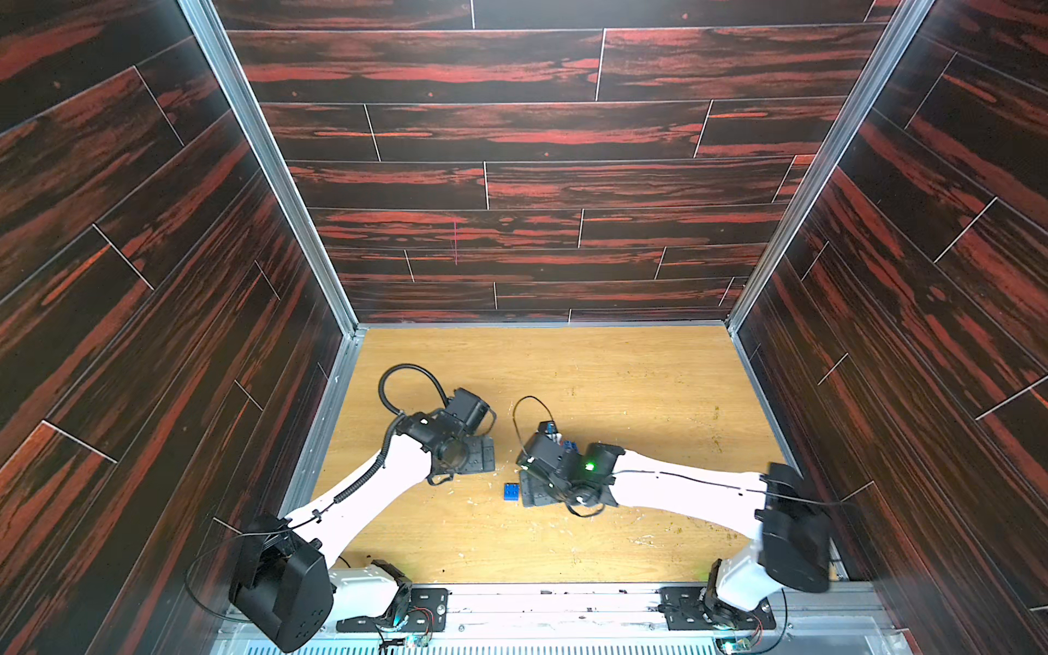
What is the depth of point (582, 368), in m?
1.128
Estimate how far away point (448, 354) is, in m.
1.166
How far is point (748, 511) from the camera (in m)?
0.444
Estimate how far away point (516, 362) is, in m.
1.159
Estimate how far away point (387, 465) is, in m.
0.515
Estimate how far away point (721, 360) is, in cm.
113.7
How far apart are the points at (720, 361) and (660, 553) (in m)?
0.578
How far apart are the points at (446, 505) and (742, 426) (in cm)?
74.2
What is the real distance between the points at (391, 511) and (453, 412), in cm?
38.0
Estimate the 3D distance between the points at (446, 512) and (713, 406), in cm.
71.9
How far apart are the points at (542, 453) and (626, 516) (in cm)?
37.8
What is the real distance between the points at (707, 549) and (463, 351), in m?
0.774
